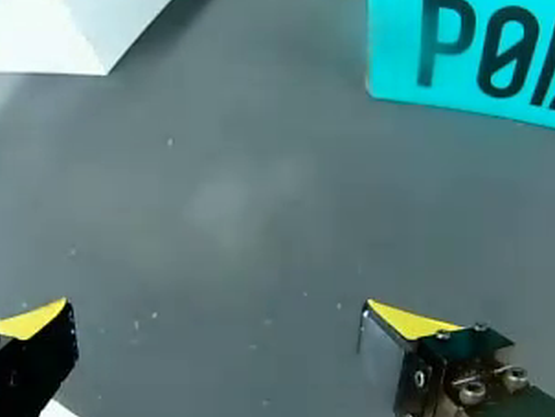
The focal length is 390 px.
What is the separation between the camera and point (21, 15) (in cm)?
40.8

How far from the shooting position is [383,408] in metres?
0.240

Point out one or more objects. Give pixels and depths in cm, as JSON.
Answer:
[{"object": "teal box", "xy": [532, 59], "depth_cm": 26.7}]

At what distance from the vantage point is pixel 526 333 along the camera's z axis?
0.242 metres

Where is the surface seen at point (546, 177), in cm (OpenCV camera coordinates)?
(25.6, -2.2, 30.1)

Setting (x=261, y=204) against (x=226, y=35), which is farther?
(x=226, y=35)

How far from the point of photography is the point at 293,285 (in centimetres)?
29.8

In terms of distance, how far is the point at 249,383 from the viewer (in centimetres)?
26.4

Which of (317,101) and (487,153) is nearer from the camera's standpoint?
(487,153)

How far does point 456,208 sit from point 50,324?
30.4 cm

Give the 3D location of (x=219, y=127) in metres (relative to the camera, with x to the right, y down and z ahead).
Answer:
(-0.060, -0.084, 0.394)

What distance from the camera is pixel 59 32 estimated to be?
1.377 feet

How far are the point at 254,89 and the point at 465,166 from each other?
238 mm

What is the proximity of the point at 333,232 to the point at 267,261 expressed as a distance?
58 millimetres

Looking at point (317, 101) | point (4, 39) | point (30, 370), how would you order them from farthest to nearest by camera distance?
point (4, 39) > point (317, 101) > point (30, 370)

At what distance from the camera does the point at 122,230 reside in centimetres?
34.8

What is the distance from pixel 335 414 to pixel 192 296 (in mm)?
146

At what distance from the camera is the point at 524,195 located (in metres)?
0.297
